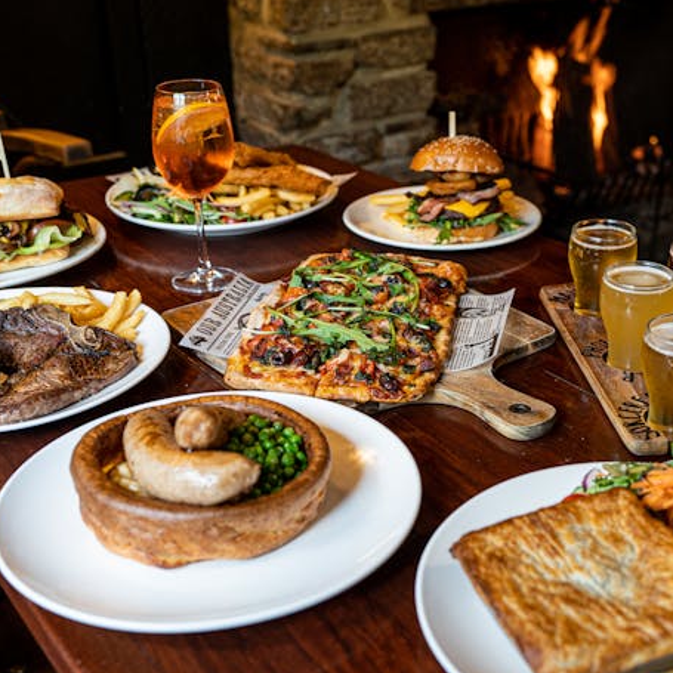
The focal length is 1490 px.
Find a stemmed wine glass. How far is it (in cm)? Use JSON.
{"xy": [194, 160], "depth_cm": 146.4}
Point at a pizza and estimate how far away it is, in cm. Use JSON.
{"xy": [352, 329], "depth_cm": 130.4}
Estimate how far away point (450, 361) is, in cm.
129.5
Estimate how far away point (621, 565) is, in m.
0.986
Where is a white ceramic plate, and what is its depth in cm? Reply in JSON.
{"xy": [207, 587], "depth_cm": 102.3}
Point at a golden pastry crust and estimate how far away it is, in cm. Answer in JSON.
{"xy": [596, 587], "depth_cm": 97.1}
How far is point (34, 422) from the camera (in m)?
1.206
